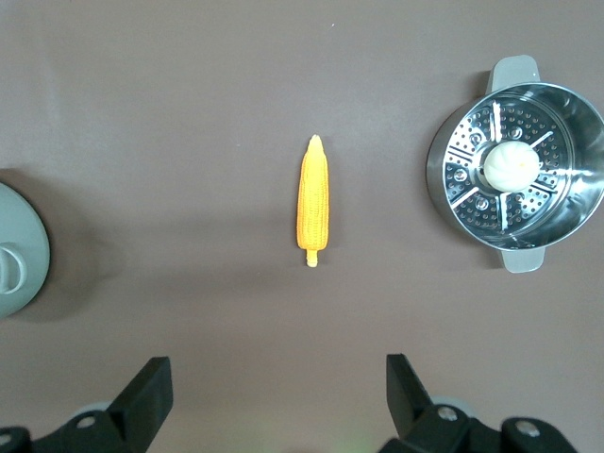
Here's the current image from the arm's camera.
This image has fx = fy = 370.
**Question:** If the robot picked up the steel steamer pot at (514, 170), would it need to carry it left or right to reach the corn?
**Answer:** left

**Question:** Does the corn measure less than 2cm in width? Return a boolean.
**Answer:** false

